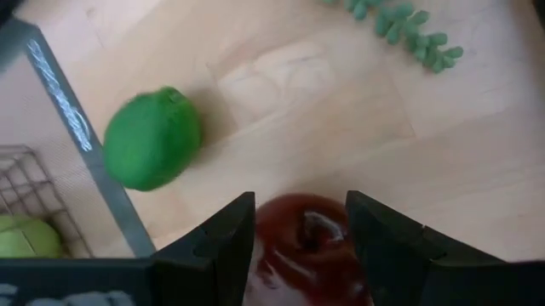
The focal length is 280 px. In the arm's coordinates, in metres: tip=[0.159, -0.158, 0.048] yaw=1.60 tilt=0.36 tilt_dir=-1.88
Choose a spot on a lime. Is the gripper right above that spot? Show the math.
Lime: at (152, 138)
Spot straight below the gripper: (323, 164)
Offset right in the image ≈ -0.082 m
Offset up in the image ≈ 0.018 m
Image right, in the arm's axes = (cos(yaw), sin(yaw)) = (cos(1.60), sin(1.60)) = (-0.029, 1.000)
Image up, in the arm's axes = (-sin(yaw), cos(yaw)) = (-1.000, -0.029)
Move = offset right × image right + offset up × image up = -0.082 × (-0.029, 1.000) + 0.018 × (-1.000, -0.029) = (-0.016, -0.083) m
New position = tip + move = (0.159, -0.158) + (-0.016, -0.083) = (0.143, -0.241) m
Distance to move = √((-0.016)² + (-0.083)²) = 0.085 m
Lined up (within 0.02 m)? 0.085 ≥ 0.02, so no
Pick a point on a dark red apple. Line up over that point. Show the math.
Dark red apple: at (308, 247)
Spot straight below the gripper: (323, 164)
Offset right in the image ≈ 0.004 m
Offset up in the image ≈ -0.020 m
Image right, in the arm's axes = (cos(yaw), sin(yaw)) = (cos(1.60), sin(1.60)) = (-0.029, 1.000)
Image up, in the arm's axes = (-sin(yaw), cos(yaw)) = (-1.000, -0.029)
Move = offset right × image right + offset up × image up = 0.004 × (-0.029, 1.000) + (-0.020) × (-1.000, -0.029) = (0.020, 0.005) m
New position = tip + move = (0.159, -0.158) + (0.020, 0.005) = (0.179, -0.153) m
Distance to move = √(0.020² + 0.005²) = 0.021 m
Lined up before moving (within 0.02 m)? 0.021 ≥ 0.02, so no
